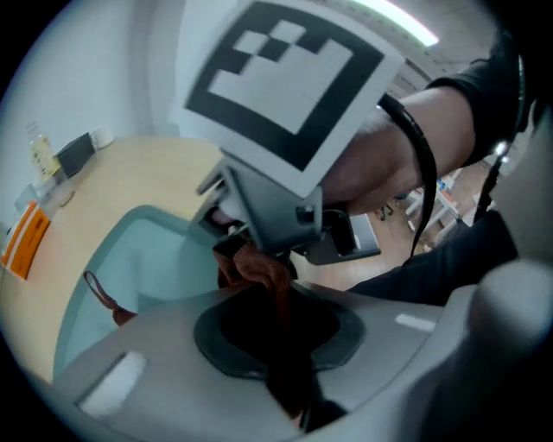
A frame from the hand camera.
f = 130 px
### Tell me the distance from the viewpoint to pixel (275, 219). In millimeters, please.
75 millimeters, roughly.

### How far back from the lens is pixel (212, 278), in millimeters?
Its depth is about 120 millimeters.

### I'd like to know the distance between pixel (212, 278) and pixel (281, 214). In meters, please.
roughly 0.105 meters

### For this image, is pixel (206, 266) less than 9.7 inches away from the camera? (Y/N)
Y

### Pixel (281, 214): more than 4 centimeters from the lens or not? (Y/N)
Y

